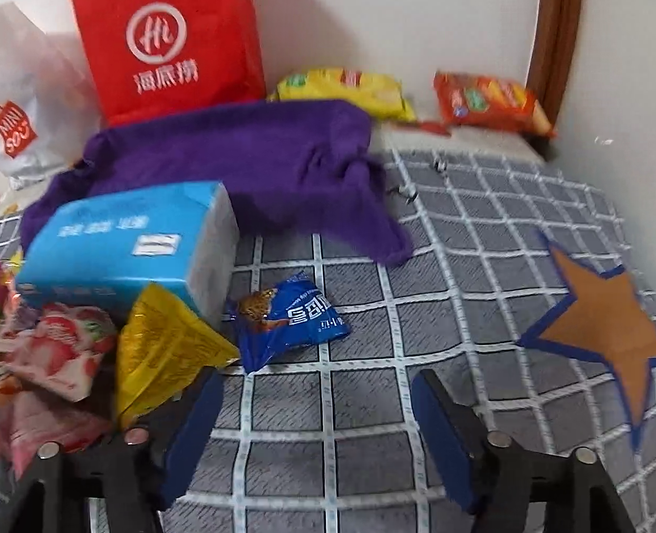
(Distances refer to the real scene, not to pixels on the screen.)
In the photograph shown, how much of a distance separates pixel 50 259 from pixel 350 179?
0.219 m

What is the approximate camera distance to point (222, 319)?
0.627 feet

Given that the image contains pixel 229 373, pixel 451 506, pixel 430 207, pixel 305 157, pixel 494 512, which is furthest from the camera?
pixel 305 157

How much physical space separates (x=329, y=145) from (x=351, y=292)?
7.04 inches

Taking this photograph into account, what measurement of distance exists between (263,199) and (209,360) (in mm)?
115

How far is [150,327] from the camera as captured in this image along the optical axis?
128 millimetres

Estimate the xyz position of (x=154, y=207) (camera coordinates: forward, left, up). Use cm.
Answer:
(17.7, 10.5, 3.8)

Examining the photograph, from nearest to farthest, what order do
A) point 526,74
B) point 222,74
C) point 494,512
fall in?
point 494,512, point 222,74, point 526,74

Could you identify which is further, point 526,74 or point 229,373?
point 526,74

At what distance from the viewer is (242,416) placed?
0.498 ft

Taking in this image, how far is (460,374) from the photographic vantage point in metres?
0.161

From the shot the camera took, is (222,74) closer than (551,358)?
No

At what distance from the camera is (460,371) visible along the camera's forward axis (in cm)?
16.3

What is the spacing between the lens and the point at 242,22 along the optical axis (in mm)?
292

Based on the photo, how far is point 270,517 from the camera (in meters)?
0.113

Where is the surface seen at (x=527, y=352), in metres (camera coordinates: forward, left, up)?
(0.168, -0.124, -0.050)

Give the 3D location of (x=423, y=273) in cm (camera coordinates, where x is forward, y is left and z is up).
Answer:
(21.0, -6.4, -0.4)

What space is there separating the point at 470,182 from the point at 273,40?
1.169 ft

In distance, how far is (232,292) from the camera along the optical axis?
208mm

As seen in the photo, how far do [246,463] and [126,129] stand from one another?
430 mm

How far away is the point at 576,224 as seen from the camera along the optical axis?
0.845 ft

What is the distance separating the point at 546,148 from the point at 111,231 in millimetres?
648

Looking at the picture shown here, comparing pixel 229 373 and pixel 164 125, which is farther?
pixel 164 125
